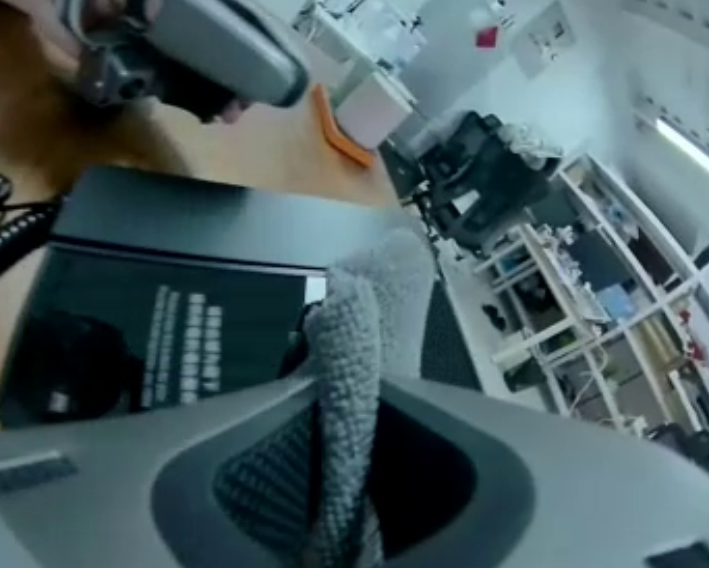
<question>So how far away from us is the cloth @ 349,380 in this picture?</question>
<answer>9.4 cm</answer>
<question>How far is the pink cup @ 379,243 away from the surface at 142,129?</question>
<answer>not in the image</answer>
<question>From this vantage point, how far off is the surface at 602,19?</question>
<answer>176.3 cm</answer>
